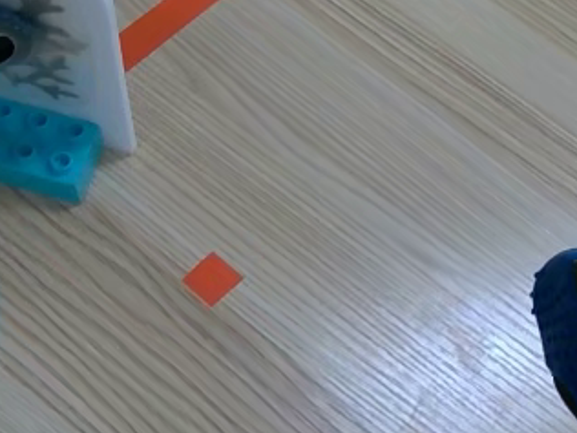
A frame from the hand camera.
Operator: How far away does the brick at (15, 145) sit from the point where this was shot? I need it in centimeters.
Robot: approx. 31.7 cm
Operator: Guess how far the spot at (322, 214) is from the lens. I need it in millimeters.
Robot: approx. 345 mm
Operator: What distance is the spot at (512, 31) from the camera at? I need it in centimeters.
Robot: approx. 41.6 cm
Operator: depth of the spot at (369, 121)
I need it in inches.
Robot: approx. 14.7 in
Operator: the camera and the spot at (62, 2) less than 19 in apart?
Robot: yes
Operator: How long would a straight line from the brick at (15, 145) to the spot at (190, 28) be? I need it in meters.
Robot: approx. 0.117 m
